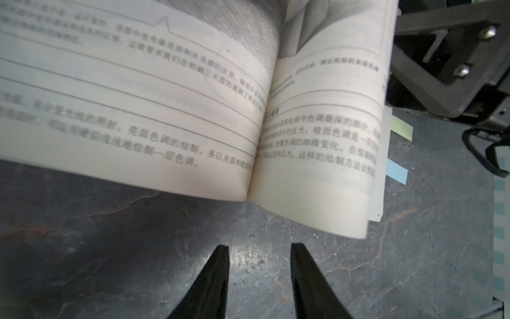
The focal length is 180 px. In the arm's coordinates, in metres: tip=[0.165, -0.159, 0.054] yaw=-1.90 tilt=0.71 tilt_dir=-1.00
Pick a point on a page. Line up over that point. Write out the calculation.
Page: at (135, 84)
Going straight down, the gripper lands at: (229, 229)
Error right in the picture ≈ -0.058 m
Error up in the picture ≈ 0.079 m
Picture right, in the arm's axes = (cos(yaw), sin(yaw)) = (cos(-1.90), sin(-1.90)) = (-0.323, -0.946)
Picture up, in the arm's axes = (-sin(yaw), cos(yaw)) = (0.946, -0.323)
Move = error right × picture right + error up × picture up = -0.058 × (-0.323, -0.946) + 0.079 × (0.946, -0.323) = (0.093, 0.029) m
New position = tip + move = (0.165, -0.159) + (0.093, 0.029) = (0.258, -0.130) m
Distance to move = √(0.093² + 0.029²) = 0.097 m
Lined up before the move (within 0.02 m)? 0.097 ≥ 0.02, so no
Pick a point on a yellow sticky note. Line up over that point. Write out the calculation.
Yellow sticky note: at (401, 127)
Going straight down, the gripper lands at: (229, 229)
Error right in the picture ≈ 0.247 m
Error up in the picture ≈ 0.094 m
Picture right, in the arm's axes = (cos(yaw), sin(yaw)) = (cos(-1.90), sin(-1.90)) = (-0.323, -0.946)
Picture up, in the arm's axes = (-sin(yaw), cos(yaw)) = (0.946, -0.323)
Move = error right × picture right + error up × picture up = 0.247 × (-0.323, -0.946) + 0.094 × (0.946, -0.323) = (0.009, -0.264) m
New position = tip + move = (0.165, -0.159) + (0.009, -0.264) = (0.174, -0.423) m
Distance to move = √(0.009² + (-0.264)²) = 0.264 m
Lined up before the move (within 0.02 m)? 0.264 ≥ 0.02, so no
